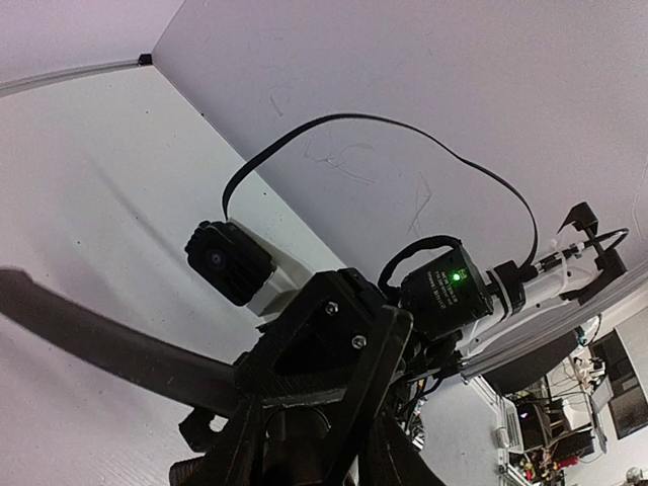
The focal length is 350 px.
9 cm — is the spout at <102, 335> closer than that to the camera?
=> no
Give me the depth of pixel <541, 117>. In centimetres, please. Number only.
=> 47.8
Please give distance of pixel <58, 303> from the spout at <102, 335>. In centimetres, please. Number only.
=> 3.3
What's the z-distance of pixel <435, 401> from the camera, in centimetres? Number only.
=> 62.1
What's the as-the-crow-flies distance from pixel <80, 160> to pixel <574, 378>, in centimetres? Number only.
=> 311.2
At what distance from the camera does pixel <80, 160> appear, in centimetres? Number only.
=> 37.5
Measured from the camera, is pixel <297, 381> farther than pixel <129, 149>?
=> no
